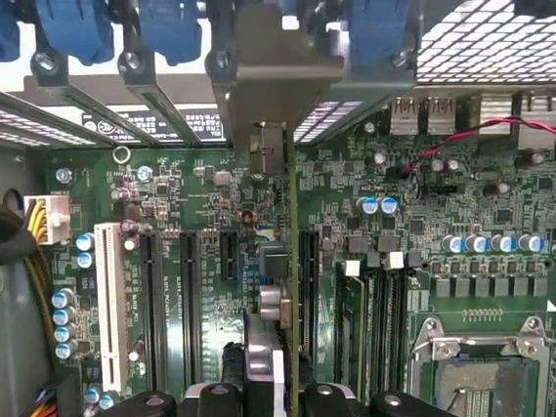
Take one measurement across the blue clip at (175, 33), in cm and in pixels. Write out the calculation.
Real size ≈ 1.2 cm
Edges: (141, 33), (201, 33)
Size in pixels = 201 − 141 = 60 px
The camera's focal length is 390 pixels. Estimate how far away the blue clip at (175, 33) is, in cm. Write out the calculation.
Distance = focal length × real size ÷ size in pixels = 390 × 1.2 ÷ 60 = 7.8 cm
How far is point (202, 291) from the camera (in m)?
0.204
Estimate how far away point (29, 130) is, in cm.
14.3
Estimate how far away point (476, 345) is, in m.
0.207
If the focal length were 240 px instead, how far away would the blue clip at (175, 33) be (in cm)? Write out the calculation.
Distance = focal length × real size ÷ size in pixels = 240 × 1.2 ÷ 60 = 4.8 cm
